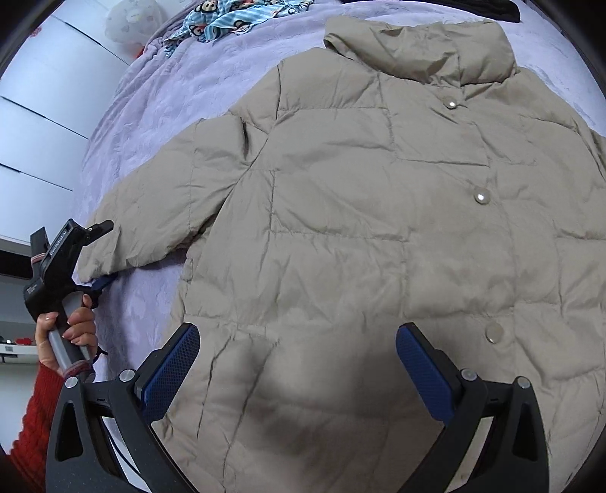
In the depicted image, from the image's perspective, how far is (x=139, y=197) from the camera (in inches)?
9.77

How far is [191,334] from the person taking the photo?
102 mm

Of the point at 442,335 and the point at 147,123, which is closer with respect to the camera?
the point at 442,335

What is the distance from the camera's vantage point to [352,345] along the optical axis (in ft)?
0.422

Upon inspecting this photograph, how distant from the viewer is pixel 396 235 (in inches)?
5.87

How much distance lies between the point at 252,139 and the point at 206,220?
3.49 inches

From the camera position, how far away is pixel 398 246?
0.147 meters

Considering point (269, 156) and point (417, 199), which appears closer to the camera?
point (417, 199)

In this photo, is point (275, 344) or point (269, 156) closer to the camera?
point (275, 344)

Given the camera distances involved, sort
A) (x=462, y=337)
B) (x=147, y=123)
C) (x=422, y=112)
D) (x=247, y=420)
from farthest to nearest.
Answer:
(x=147, y=123), (x=422, y=112), (x=247, y=420), (x=462, y=337)

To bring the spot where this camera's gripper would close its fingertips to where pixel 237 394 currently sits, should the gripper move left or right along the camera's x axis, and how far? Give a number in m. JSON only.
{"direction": "left", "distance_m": 0.044}

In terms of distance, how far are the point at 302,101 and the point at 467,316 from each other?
8.81 inches

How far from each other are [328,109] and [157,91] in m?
0.489

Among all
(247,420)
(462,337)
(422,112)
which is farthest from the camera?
(422,112)

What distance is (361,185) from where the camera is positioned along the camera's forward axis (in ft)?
0.538

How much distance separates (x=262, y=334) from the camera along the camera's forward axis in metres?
0.160

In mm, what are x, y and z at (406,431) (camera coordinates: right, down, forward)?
(63, 99, 96)

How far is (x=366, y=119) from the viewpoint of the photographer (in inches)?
6.76

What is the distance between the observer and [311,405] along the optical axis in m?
0.123

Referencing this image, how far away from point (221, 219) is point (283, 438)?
6.97 inches

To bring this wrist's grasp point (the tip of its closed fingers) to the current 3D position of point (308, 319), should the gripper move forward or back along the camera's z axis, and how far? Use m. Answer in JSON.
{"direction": "forward", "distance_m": 0.023}

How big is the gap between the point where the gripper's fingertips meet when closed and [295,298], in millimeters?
31

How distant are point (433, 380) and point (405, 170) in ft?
0.482

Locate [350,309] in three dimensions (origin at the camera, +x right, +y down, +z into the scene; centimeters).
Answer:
(3.4, 3.2, 14.4)

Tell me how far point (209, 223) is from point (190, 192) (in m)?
0.040

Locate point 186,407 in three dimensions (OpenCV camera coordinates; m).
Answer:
(-0.096, 0.127, 0.156)

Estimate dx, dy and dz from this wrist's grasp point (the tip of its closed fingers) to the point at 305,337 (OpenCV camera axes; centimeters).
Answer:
(0.4, 1.4, 1.6)
